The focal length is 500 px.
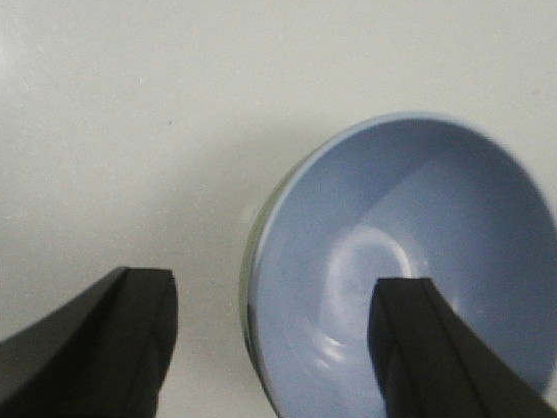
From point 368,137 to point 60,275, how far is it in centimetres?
15.7

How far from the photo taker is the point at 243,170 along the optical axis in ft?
0.833

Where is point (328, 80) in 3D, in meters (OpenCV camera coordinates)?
(0.026, -0.067, 0.260)

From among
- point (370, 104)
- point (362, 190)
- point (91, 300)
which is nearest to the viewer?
point (91, 300)

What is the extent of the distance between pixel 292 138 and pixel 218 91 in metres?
0.045

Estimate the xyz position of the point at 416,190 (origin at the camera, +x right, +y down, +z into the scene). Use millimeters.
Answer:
(64, -9, 233)

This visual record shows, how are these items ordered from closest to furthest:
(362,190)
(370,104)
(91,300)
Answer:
(91,300) < (362,190) < (370,104)

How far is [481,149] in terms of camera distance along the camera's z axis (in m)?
0.203

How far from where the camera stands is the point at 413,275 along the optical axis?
256 mm

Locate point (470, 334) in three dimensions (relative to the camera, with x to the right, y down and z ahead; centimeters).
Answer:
(3.5, 2.3, 9.2)

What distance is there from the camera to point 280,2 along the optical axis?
257 mm

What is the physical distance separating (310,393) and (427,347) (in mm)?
139

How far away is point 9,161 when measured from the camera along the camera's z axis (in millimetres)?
239

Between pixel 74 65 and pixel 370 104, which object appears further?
pixel 370 104

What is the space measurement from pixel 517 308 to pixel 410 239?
5.6 centimetres

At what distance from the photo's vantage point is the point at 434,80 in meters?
0.269

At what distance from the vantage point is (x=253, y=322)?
0.186 metres

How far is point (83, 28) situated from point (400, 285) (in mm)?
209

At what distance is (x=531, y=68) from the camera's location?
276 millimetres

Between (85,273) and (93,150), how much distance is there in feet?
0.194

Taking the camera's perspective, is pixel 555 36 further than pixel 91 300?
Yes

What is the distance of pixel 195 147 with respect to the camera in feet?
0.822

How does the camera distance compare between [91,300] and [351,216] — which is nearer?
[91,300]
